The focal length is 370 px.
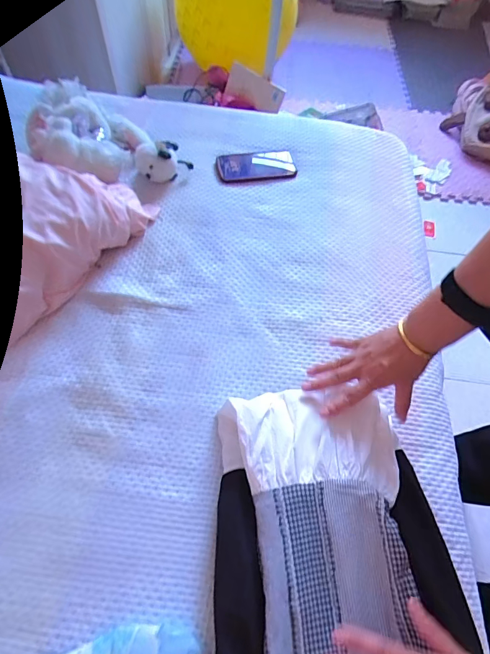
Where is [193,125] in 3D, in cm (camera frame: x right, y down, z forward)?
(-12.7, -49.8, 90.8)

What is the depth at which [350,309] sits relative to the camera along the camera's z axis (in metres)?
0.635

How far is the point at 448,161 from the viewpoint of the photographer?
5.483 ft

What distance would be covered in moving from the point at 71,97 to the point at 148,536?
0.818 meters

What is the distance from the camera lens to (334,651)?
359 mm

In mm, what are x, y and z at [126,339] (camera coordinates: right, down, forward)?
(-192, 21, 594)

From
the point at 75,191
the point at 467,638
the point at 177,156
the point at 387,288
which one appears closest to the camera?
the point at 467,638

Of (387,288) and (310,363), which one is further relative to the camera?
(387,288)

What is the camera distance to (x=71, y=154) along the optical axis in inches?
26.69

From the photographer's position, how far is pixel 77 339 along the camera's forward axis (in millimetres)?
598

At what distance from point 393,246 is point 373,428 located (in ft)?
1.272

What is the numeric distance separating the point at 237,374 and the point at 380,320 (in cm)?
26.5

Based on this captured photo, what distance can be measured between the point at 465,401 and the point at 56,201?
1.174 m

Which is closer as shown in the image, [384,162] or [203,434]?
[203,434]

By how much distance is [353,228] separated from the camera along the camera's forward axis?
2.405 feet

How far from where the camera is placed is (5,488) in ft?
1.572

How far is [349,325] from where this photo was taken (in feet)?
2.022

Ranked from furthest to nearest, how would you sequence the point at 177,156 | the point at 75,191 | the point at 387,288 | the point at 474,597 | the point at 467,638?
the point at 177,156, the point at 387,288, the point at 75,191, the point at 474,597, the point at 467,638

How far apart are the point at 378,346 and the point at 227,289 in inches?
11.02

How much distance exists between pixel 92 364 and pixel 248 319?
260 millimetres

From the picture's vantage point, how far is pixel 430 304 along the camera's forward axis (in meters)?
0.441

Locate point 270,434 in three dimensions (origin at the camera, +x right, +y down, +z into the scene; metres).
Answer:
(0.033, 0.141, 0.484)

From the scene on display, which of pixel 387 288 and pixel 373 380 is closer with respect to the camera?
pixel 373 380
